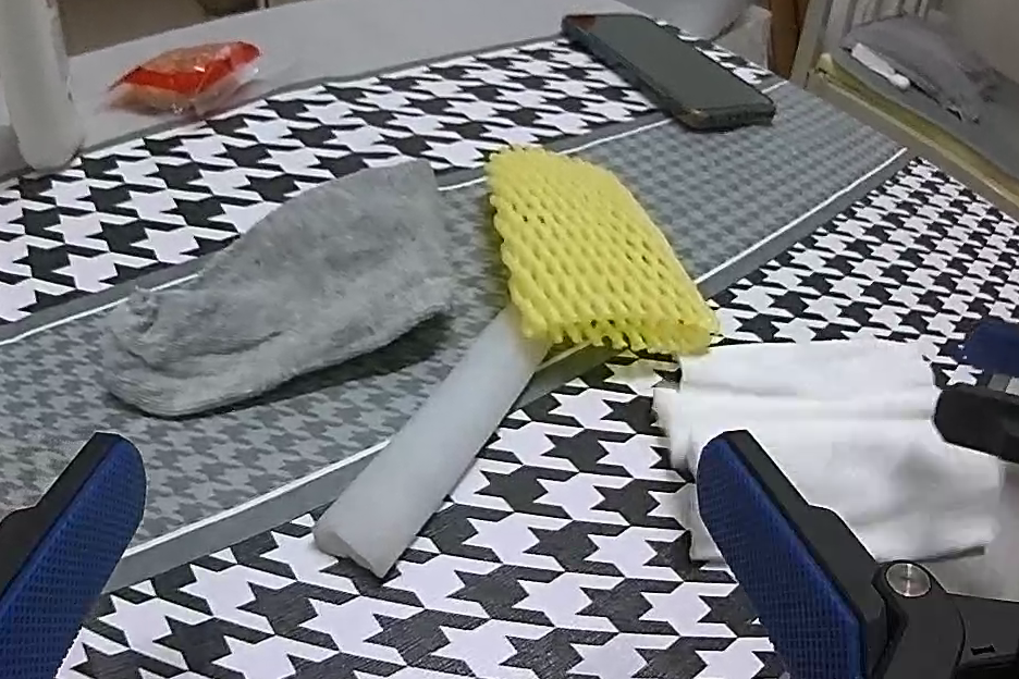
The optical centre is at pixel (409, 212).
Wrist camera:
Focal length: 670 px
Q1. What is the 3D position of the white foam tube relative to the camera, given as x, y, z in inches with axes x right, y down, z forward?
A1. (-0.3, 2.7, 6.6)

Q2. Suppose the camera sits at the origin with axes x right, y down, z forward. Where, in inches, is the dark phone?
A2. (6.1, -4.9, 16.4)

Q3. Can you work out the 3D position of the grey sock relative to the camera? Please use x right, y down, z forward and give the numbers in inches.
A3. (-1.0, 0.4, 9.2)

